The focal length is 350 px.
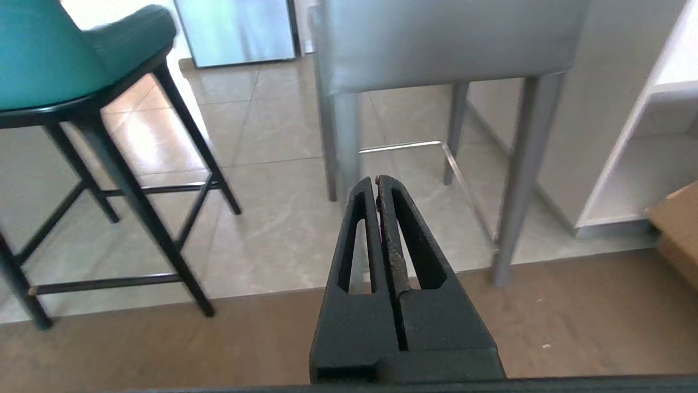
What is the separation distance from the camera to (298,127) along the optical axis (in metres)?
1.545

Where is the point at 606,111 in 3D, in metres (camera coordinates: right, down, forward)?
(0.530, -0.185, 0.723)

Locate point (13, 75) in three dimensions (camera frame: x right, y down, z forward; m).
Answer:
(-0.439, -0.162, 0.452)

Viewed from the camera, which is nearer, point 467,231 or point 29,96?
point 29,96

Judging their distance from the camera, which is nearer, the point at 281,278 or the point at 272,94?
the point at 281,278

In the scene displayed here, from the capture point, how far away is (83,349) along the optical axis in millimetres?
795

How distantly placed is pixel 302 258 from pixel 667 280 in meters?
0.915

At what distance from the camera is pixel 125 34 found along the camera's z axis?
0.589 meters

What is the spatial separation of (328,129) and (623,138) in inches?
26.60

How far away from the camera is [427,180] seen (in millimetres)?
1199

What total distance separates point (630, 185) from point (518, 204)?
47.9 cm

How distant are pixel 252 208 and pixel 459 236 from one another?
0.648m

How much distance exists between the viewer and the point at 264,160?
4.468 ft

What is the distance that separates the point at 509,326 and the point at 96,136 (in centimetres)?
89.3

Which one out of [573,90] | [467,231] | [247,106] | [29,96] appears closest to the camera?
[29,96]

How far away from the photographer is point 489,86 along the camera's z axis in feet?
4.120

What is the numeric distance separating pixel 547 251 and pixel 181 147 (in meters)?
1.390

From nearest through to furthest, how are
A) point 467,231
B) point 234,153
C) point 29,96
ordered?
point 29,96
point 467,231
point 234,153

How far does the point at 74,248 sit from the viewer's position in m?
1.040

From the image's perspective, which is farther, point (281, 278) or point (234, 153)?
point (234, 153)

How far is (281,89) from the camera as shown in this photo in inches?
74.39

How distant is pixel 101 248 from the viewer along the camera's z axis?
1.035 metres

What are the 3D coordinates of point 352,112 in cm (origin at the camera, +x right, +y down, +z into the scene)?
(0.1, -13.3, 53.9)
